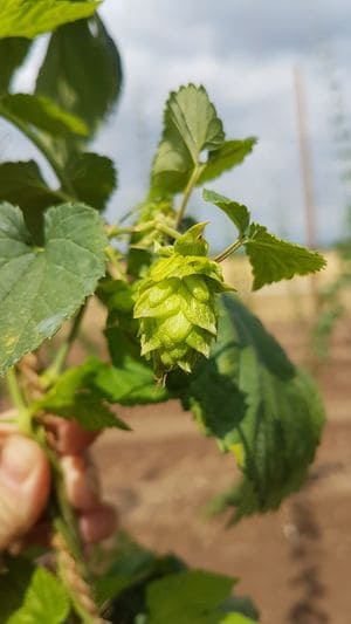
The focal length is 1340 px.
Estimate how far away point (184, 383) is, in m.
0.44
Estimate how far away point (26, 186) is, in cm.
45.6
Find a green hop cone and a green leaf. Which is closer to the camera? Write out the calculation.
Green hop cone: pixel (179, 304), depth: about 35.1 cm
Green leaf: pixel (255, 411), depth: about 46.5 cm
Compare the depths: 35.1 < 46.5
Closer to the camera: green hop cone
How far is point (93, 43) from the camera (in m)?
0.54
